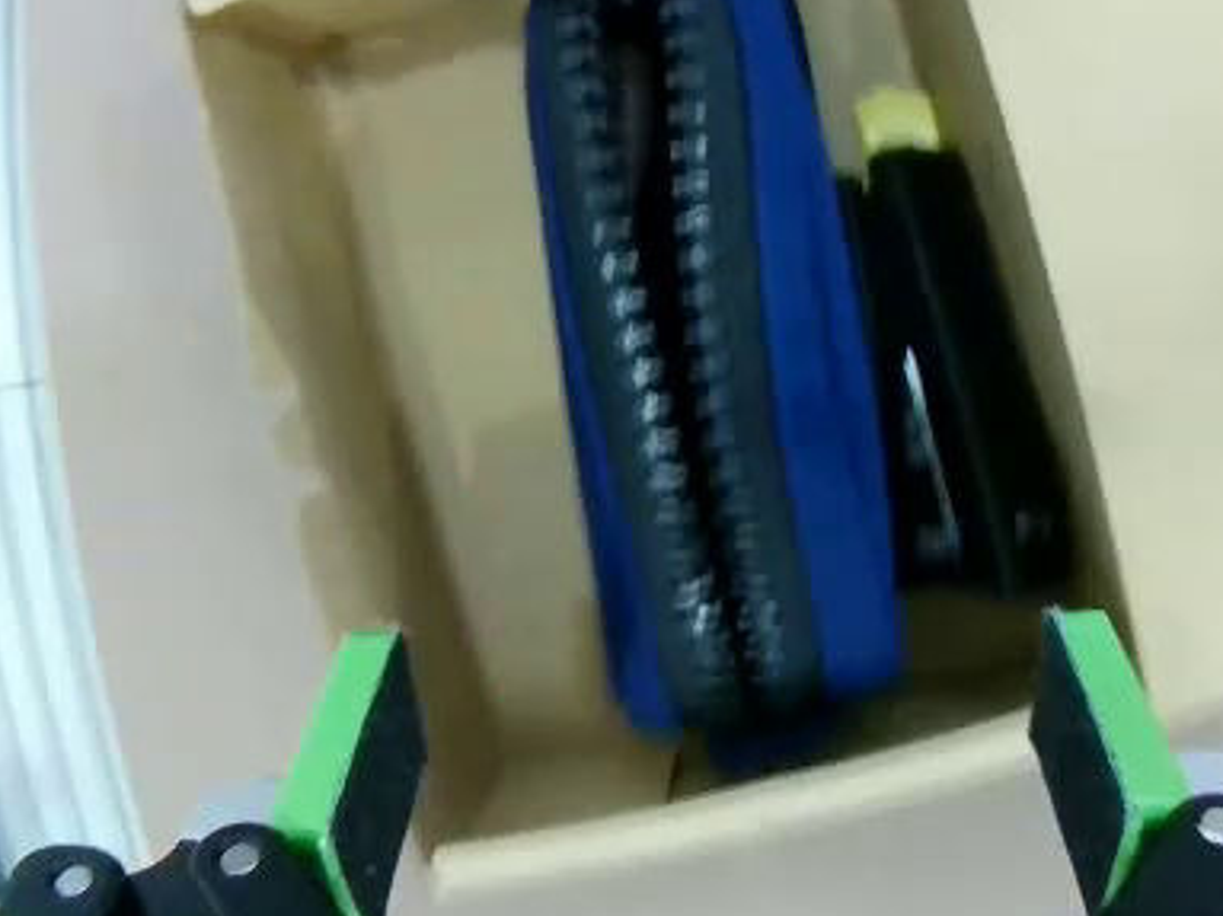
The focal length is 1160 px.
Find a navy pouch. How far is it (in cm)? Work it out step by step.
Location: (697, 253)
Endpoints: (559, 346), (852, 268)
Size in the image = √((852 - 559)² + (346 - 268)²) = 303 px
Real size ≈ 6.7 cm
Depth = focal length × real size / size in the image = 1160 × 6.7 / 303 = 25.7 cm
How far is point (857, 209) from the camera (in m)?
0.31
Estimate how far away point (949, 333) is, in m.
0.29
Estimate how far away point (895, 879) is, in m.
0.34
